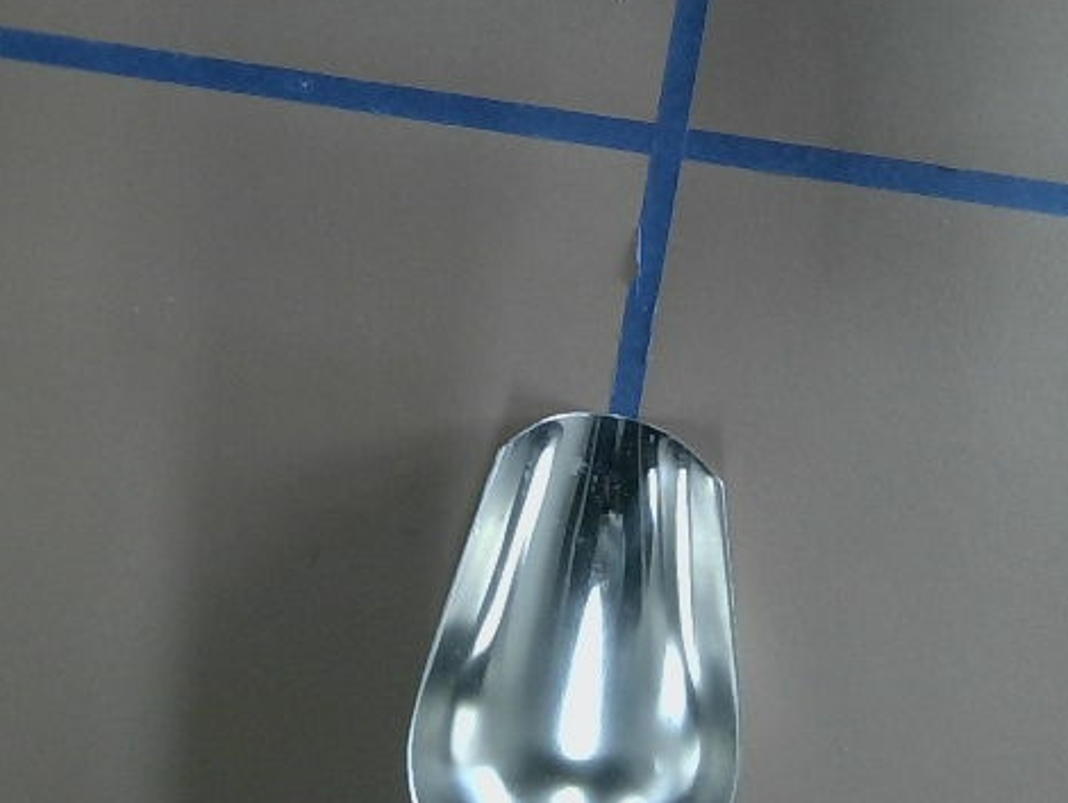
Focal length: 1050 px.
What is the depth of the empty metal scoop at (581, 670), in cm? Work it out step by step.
Physical span: about 9.4 cm
Opposite edges: (436, 628), (737, 717)
Span in pixels = sqrt((737 - 436)^2 + (717 - 628)^2) = 314 px
Depth = focal length * physical span / span in pixels = 1050 * 9.4 / 314 = 31.4 cm
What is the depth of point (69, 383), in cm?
34.5
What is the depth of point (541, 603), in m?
0.32
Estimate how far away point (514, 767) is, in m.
0.32
